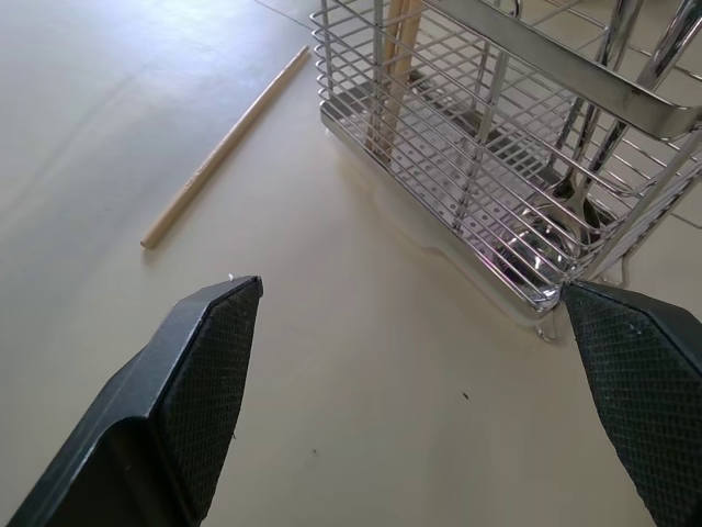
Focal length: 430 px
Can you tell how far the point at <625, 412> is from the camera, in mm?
Depth: 76 mm.
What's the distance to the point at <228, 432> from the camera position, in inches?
That's 3 in.
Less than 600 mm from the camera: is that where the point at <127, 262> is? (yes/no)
yes
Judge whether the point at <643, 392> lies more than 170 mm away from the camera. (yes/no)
no
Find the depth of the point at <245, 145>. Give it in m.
0.32 m or so.
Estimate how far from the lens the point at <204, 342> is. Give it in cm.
Depth: 7 cm.
